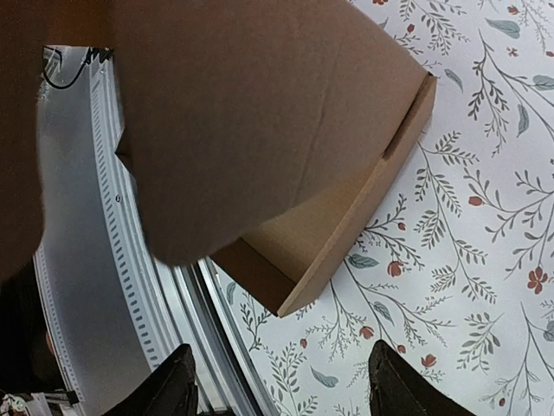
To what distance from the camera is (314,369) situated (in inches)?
9.11

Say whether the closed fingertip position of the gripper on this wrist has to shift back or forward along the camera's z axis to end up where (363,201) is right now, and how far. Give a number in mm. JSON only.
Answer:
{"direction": "forward", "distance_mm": 74}

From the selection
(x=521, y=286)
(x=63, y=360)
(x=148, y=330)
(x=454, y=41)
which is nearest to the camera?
(x=521, y=286)

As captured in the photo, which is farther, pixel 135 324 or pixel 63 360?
pixel 63 360

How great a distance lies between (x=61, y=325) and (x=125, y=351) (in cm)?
27.8

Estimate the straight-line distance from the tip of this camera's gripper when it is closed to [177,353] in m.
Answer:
0.04

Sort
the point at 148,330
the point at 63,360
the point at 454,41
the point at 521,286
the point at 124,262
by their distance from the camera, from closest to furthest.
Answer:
1. the point at 521,286
2. the point at 454,41
3. the point at 148,330
4. the point at 124,262
5. the point at 63,360

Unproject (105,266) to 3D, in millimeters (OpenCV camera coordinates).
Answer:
(-261, 91, 388)

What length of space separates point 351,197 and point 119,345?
393mm

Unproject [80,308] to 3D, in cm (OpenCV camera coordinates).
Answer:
(-35.8, 18.4, 43.1)

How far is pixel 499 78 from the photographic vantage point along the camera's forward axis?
0.575ft

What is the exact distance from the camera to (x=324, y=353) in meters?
0.23

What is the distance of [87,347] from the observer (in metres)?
0.42

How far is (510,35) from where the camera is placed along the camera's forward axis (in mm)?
167

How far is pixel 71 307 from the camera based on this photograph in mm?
455

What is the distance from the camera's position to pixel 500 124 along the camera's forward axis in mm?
175

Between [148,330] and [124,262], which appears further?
[124,262]

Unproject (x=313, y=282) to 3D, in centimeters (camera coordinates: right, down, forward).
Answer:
(2.3, 5.0, 18.7)

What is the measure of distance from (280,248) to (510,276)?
0.622 feet

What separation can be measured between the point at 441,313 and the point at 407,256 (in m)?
0.05

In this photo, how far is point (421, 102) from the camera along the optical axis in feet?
0.50

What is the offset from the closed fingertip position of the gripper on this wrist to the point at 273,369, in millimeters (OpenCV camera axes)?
(-5, 101, 156)

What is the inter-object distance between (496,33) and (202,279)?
0.38 m

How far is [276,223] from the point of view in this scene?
10.07 inches

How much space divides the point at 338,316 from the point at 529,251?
6.31 inches

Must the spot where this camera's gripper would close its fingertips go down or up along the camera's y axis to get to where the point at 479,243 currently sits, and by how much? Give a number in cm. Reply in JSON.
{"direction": "up", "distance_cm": 2.6}

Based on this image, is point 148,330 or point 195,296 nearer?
point 195,296
